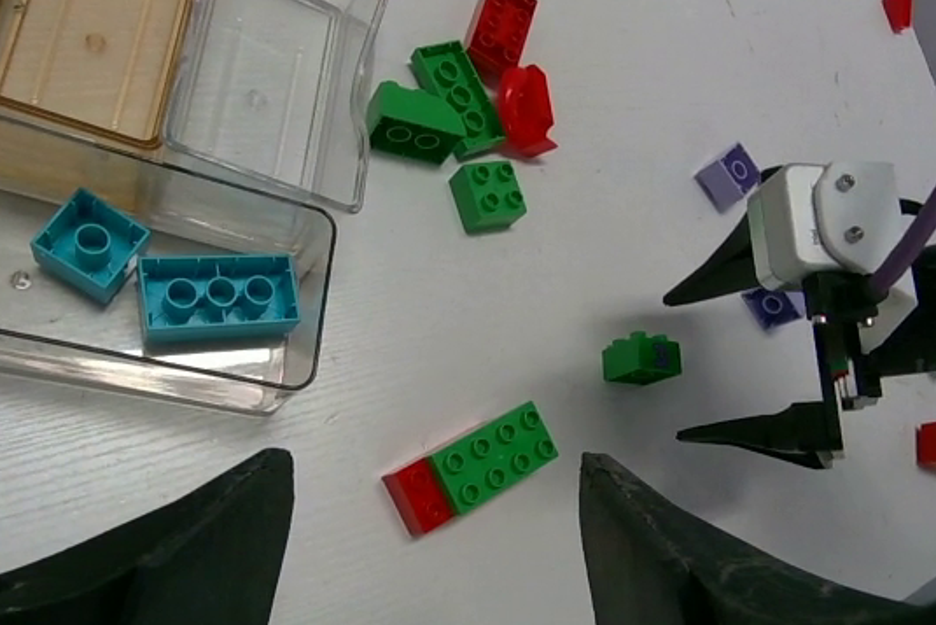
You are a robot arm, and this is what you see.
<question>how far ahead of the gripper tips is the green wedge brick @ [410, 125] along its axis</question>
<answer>approx. 9.7 inches</answer>
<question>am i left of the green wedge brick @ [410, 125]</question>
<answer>nope</answer>
